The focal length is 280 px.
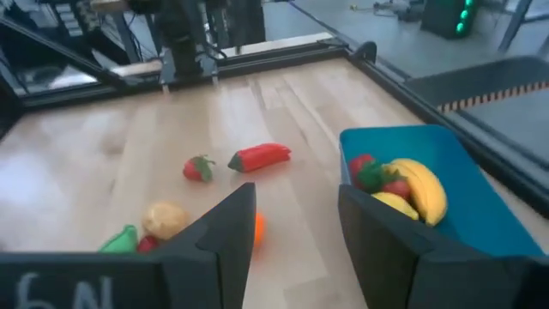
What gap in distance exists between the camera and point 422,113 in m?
0.444

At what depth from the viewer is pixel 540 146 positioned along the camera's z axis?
62.61 inches

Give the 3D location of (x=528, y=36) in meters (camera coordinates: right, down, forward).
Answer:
(2.510, -1.136, 2.694)

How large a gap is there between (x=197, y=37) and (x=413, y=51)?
2712 mm

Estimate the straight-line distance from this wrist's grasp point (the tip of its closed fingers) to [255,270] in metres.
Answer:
0.199

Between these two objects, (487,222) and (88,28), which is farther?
(88,28)

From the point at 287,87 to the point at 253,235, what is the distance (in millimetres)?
506

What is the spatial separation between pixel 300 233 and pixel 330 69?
43.5 cm

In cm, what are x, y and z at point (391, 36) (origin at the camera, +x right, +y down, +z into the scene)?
(131.1, -128.3, 304.2)

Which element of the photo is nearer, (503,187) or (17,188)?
(503,187)

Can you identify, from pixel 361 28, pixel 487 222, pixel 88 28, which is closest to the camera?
pixel 487 222

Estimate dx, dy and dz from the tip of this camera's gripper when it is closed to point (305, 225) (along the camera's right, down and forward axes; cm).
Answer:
(2.7, 6.4, 20.6)

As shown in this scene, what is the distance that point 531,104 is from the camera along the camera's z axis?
1.906 metres

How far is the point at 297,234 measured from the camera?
0.306 m

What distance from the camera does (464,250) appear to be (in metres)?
0.058

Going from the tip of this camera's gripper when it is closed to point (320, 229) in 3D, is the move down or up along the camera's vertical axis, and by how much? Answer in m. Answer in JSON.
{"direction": "down", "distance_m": 0.068}

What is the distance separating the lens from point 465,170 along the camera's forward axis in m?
0.283

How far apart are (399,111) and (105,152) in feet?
1.638

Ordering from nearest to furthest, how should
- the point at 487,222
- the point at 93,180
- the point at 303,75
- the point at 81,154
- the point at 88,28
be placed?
the point at 487,222
the point at 93,180
the point at 81,154
the point at 303,75
the point at 88,28

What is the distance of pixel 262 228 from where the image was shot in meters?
0.286

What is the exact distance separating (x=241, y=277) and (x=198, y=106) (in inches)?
19.69

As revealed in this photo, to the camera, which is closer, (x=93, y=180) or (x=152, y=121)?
(x=93, y=180)

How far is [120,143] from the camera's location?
0.468m

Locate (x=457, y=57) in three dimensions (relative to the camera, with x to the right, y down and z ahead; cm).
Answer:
(167.7, -85.8, 248.9)

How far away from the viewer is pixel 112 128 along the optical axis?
509mm

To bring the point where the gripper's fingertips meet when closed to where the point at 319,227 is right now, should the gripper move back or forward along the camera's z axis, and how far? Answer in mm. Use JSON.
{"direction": "forward", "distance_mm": 201}

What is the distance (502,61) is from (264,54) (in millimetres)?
2642
